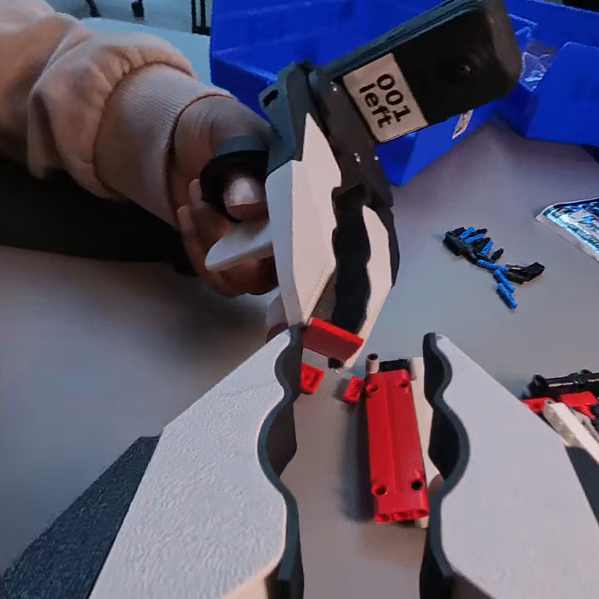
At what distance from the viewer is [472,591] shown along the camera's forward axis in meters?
0.060

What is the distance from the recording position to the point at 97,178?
32.4 centimetres

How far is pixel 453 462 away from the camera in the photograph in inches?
3.65

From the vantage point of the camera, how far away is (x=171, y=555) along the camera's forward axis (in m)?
0.070

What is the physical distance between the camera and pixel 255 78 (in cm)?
48.1

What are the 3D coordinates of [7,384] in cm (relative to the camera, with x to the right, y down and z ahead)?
(-13.3, 4.3, 25.4)

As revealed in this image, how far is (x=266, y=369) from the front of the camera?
11.5 centimetres

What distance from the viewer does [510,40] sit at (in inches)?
9.39

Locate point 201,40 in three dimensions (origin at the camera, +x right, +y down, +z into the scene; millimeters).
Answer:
(-108, -301, 701)

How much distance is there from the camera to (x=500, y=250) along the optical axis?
0.397 m

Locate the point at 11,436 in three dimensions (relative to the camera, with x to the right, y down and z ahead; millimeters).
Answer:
(-121, 62, 231)

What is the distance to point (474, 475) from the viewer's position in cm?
7.9

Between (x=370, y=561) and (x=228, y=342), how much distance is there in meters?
0.144
